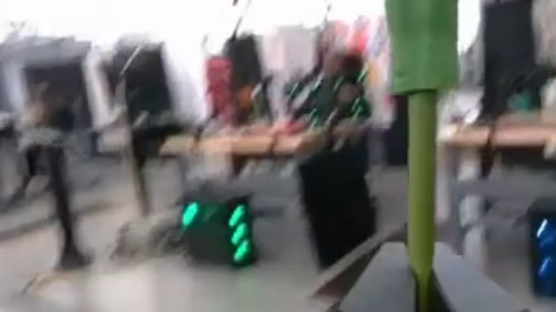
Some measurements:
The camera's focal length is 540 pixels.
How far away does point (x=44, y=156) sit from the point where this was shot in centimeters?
393cm

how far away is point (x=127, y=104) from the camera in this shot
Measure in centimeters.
407cm

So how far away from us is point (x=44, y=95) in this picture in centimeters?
531cm

